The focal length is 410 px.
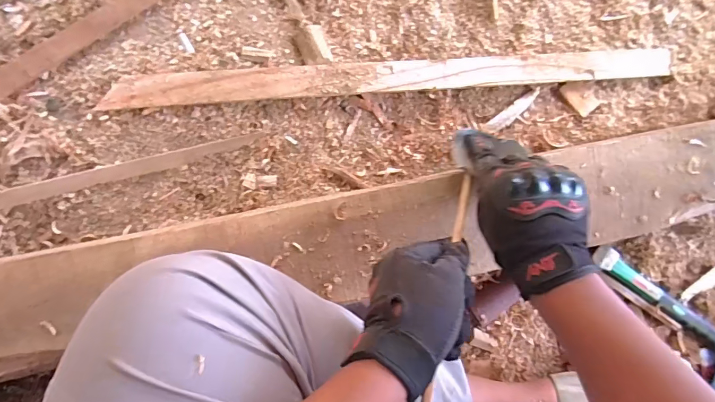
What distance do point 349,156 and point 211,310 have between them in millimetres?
276

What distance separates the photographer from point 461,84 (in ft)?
1.704

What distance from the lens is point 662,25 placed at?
587 mm

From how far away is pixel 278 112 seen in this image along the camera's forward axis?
493mm

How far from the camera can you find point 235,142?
48.2 cm

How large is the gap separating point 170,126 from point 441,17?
1.191ft

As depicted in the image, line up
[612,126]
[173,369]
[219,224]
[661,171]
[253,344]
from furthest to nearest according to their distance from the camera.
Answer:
[612,126] > [661,171] > [219,224] > [253,344] > [173,369]

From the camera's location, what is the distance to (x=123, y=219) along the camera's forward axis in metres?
0.460

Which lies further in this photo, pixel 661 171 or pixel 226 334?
pixel 661 171

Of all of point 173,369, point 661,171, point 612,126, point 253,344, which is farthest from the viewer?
point 612,126

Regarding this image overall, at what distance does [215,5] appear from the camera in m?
0.482

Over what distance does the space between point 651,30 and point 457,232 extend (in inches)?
17.88

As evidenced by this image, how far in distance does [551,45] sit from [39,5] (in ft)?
2.015

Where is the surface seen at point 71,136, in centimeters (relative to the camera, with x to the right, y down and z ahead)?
(-31.3, -7.1, 44.3)

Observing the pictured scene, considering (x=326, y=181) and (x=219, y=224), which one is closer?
(x=219, y=224)

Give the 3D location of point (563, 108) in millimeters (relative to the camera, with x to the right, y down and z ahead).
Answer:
(278, -124, 554)

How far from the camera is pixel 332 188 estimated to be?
0.508m

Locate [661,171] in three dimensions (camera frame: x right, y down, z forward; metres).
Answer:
(0.373, -0.036, 0.506)

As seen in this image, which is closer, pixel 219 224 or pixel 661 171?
pixel 219 224

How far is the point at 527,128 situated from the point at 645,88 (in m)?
0.182

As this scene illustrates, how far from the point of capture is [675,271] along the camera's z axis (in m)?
0.563

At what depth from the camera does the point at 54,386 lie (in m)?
0.287

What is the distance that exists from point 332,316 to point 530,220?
0.200m
